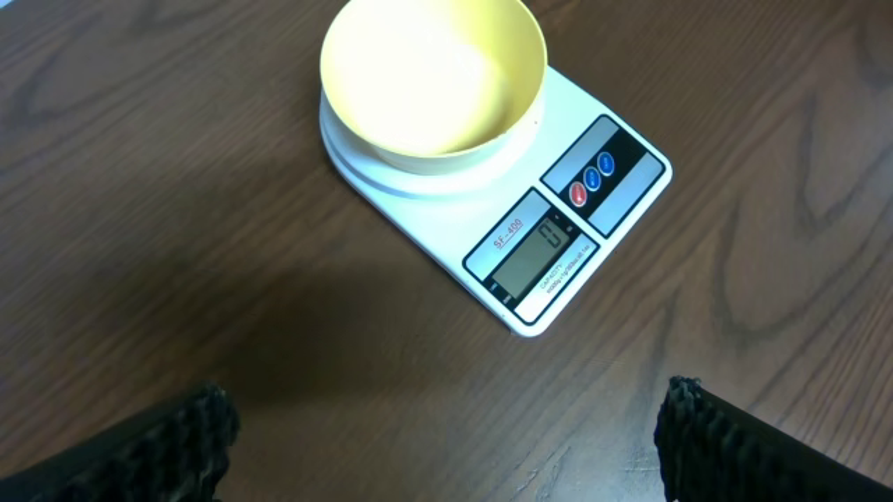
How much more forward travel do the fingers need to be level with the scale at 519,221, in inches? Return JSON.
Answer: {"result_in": 7.2}
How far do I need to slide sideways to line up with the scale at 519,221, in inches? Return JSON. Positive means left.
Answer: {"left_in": -1.7}
